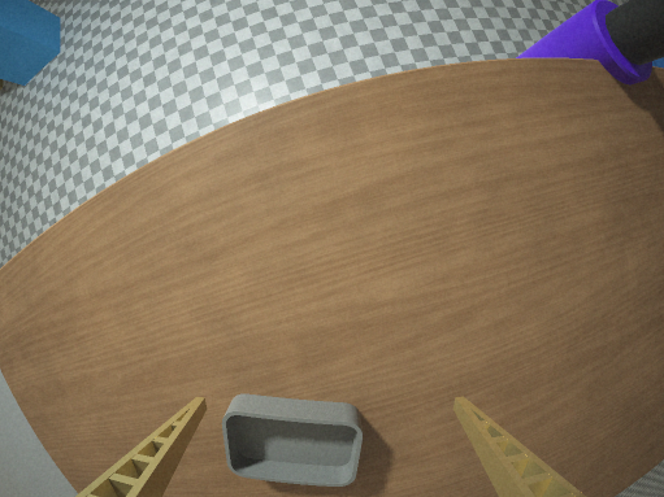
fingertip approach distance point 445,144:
11.5 centimeters.
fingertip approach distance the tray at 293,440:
11.7 centimeters.
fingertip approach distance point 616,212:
11.3 centimeters.
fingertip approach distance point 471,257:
11.6 centimeters.
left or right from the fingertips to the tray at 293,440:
Left.
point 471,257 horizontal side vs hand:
Right.
